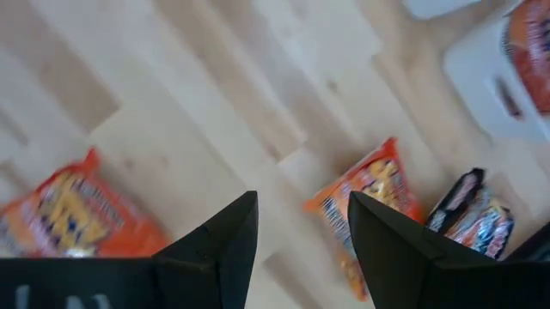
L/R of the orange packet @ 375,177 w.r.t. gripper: right
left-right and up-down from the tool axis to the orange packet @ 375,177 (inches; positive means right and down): 3.4, 2.6
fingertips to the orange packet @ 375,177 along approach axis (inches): 6.5
